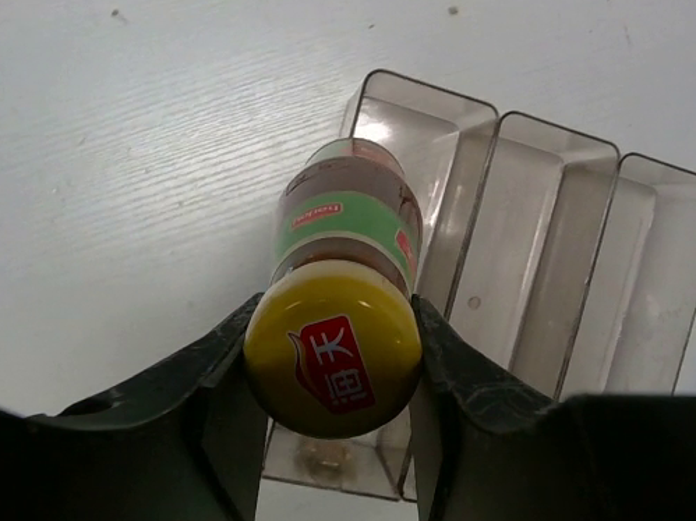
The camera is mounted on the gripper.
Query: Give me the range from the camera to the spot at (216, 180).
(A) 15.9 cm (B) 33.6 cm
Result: B
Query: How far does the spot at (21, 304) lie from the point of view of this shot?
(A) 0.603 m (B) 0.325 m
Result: B
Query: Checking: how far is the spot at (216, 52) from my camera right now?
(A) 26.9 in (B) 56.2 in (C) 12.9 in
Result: C
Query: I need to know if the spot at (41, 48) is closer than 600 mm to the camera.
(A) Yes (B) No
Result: A
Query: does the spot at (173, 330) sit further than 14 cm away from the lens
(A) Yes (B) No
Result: A
